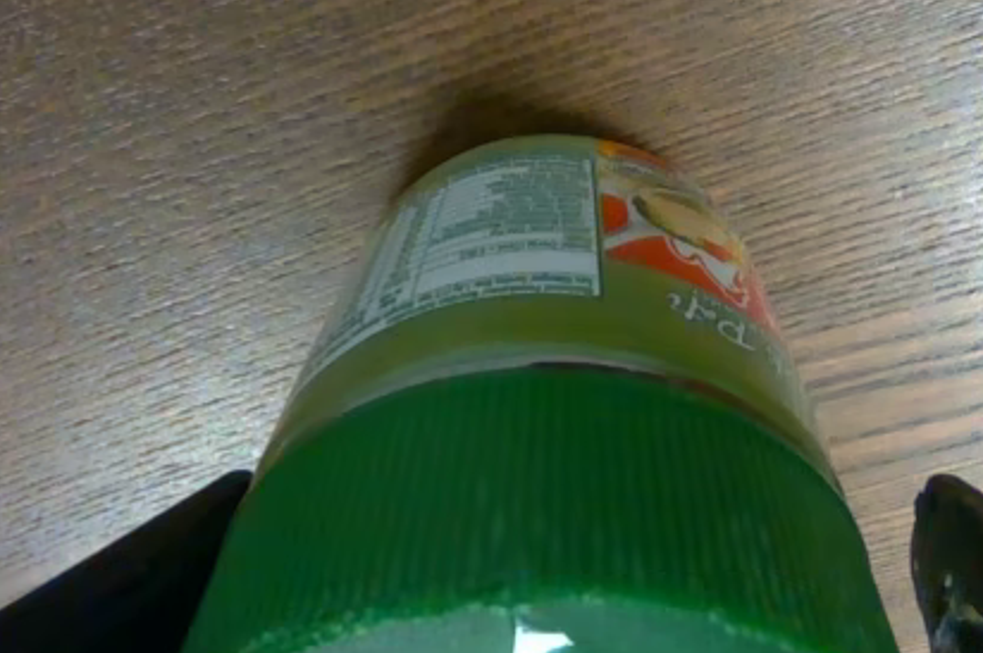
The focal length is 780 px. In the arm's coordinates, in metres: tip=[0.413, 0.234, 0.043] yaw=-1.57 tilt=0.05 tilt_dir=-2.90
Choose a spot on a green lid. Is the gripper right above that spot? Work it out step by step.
Green lid: pixel (545, 513)
Spot straight below the gripper: (580, 307)
Gap right in the picture ≈ -0.003 m
Gap up in the picture ≈ 0.028 m (as if seen from straight overhead; perspective puts the point's pixel below the landing spot)
Picture right, in the arm's axes = (cos(yaw), sin(yaw)) = (cos(-1.57), sin(-1.57)) = (0.001, -1.000)
Picture up, in the arm's axes = (-sin(yaw), cos(yaw)) = (1.000, 0.001)
Move = gap right * picture right + gap up * picture up = -0.003 * (0.001, -1.000) + 0.028 * (1.000, 0.001) = (0.028, 0.003) m
New position = tip + move = (0.413, 0.234) + (0.028, 0.003) = (0.441, 0.237) m
Length of the move = sqrt(0.028^2 + 0.003^2) = 0.028 m
Lined up (within 0.02 m)? 0.028 >= 0.02, so no
